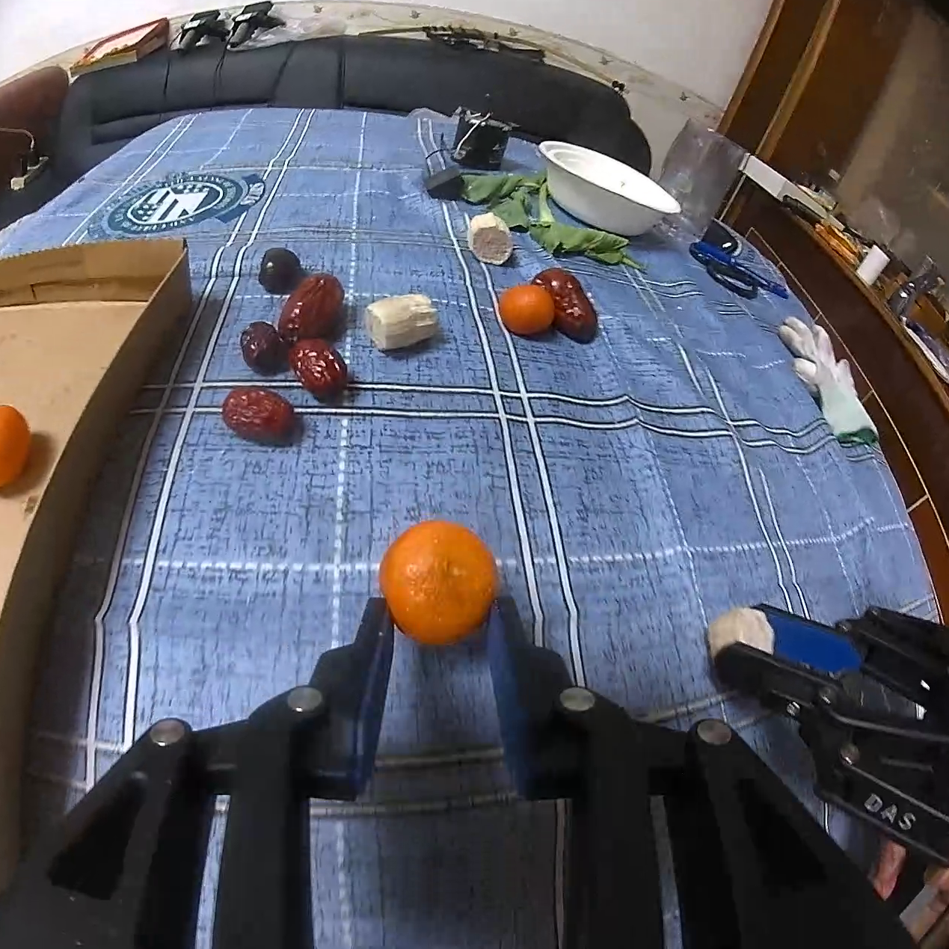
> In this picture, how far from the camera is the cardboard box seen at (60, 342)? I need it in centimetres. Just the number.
17.8
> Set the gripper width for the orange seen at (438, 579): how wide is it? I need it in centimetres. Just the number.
3.0
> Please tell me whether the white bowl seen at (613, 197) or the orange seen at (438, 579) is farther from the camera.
white bowl
